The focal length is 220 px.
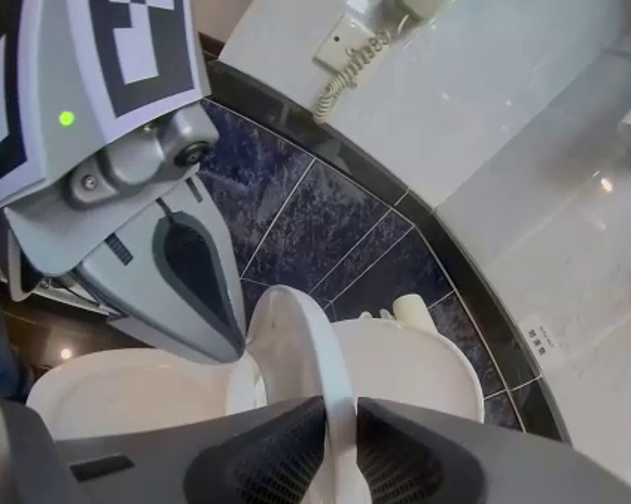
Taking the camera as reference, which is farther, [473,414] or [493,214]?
[493,214]

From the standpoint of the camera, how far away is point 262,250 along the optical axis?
591 millimetres

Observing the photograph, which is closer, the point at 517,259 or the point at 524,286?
the point at 524,286

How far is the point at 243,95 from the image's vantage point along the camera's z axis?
344 mm

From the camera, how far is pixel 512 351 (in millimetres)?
285

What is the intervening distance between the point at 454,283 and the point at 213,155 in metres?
0.562

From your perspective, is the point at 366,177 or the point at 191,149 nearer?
the point at 191,149

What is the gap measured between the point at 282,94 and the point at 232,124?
98 mm

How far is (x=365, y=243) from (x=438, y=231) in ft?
0.654

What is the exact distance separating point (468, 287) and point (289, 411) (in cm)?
46.7

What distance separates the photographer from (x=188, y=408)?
39.5 cm

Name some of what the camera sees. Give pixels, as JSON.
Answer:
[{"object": "seat", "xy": [293, 345]}, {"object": "bowl", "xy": [110, 399]}]

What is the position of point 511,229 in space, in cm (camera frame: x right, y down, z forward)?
(39.6, -6.0, 36.6)

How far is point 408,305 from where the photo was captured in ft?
1.459

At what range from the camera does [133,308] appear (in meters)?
0.081

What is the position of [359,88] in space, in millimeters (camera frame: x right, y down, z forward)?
(69, -291, 356)

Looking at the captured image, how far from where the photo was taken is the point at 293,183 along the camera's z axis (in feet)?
1.557

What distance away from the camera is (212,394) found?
0.414m
